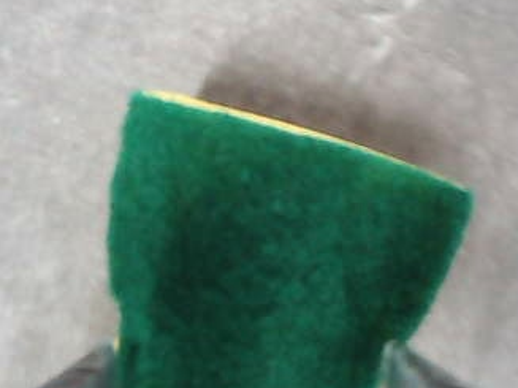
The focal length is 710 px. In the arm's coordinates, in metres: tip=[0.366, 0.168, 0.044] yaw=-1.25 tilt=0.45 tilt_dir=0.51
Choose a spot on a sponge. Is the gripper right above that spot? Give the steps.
Sponge: at (278, 247)
Spot straight below the gripper: (252, 364)
Offset right in the picture ≈ 0.005 m
Offset up in the picture ≈ 0.022 m
Picture right, in the arm's axes = (cos(yaw), sin(yaw)) = (cos(-1.25), sin(-1.25)) = (0.315, -0.949)
Picture up, in the arm's axes = (-sin(yaw), cos(yaw)) = (0.949, 0.315)
Move = offset right × picture right + offset up × picture up = 0.005 × (0.315, -0.949) + 0.022 × (0.949, 0.315) = (0.022, 0.002) m
New position = tip + move = (0.366, 0.168) + (0.022, 0.002) = (0.388, 0.170) m
Length of the move = √(0.022² + 0.002²) = 0.022 m
Lined up (within 0.02 m)? 0.022 ≥ 0.02, so no
